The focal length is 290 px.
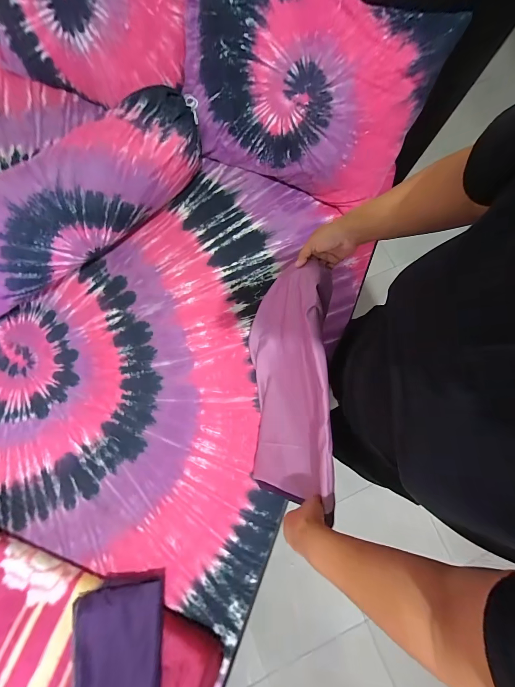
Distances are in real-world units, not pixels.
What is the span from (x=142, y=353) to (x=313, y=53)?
2.712 feet

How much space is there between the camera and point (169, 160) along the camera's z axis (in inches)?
28.38

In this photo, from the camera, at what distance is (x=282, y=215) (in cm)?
86.0

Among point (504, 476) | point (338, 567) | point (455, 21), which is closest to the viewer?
point (504, 476)

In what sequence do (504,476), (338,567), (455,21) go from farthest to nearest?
(455,21) → (338,567) → (504,476)

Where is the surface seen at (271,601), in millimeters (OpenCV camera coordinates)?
(59, 1087, 1268)

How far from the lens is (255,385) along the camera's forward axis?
0.762 metres

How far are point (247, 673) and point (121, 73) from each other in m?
2.096

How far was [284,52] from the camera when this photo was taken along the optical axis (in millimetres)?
639

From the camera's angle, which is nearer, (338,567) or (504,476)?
(504,476)

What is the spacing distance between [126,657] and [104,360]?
0.635 metres

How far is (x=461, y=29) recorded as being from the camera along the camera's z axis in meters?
0.590

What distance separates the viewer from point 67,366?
2.537 ft

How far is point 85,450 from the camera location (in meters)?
0.740

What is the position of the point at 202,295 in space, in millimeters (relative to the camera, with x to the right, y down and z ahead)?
(-157, -138, 811)

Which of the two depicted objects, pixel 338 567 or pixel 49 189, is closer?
pixel 338 567

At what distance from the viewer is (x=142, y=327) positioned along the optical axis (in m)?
0.794

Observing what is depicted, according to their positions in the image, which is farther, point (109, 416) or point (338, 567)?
point (109, 416)

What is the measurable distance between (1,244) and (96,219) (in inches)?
8.27

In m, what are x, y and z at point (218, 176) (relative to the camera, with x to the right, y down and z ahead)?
(-0.121, -0.520, 0.871)

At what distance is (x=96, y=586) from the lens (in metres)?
0.675

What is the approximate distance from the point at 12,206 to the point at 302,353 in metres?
0.719

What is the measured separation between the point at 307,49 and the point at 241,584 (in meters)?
1.241
